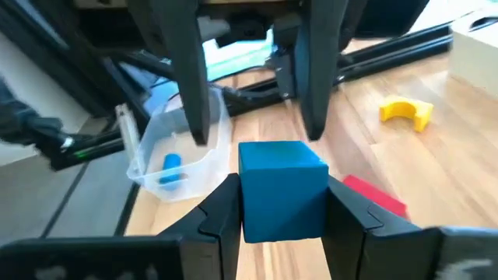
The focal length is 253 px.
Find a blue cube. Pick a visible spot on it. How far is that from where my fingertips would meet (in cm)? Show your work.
Where the fingertips would meet: at (278, 184), depth ≈ 10.9 cm
Blue cube: at (282, 189), depth ≈ 8.7 cm
Forward = object depth - fingertip depth = 8.7 - 10.9 = -2.2 cm
Right of the fingertips ≈ -0.1 cm
Down from the fingertips ≈ -0.2 cm
Distance = √(forward² + right² + down²) = √((-2.2)² + (-0.1)² + (-0.2)²) = 2.2 cm
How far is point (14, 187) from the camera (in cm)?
234.2
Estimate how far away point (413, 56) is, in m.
0.474
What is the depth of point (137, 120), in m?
0.520
